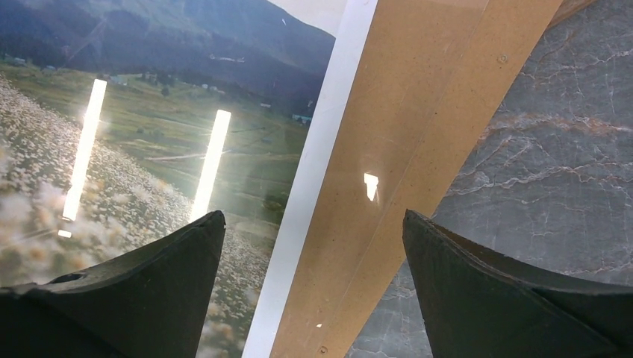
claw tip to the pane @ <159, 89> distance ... 0.119 meters
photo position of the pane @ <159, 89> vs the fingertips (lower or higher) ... higher
